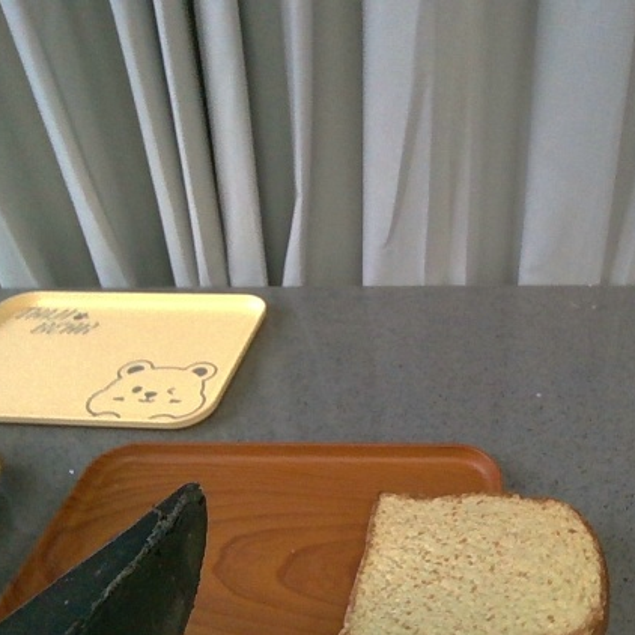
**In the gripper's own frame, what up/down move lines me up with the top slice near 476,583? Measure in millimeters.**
It's 207 millimeters down.

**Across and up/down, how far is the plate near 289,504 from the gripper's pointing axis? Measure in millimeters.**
It's 91 millimeters to the left and 227 millimeters down in the gripper's frame.

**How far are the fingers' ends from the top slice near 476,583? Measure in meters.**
roughly 0.263 meters

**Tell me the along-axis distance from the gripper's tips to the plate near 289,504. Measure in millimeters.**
244 millimeters or so.

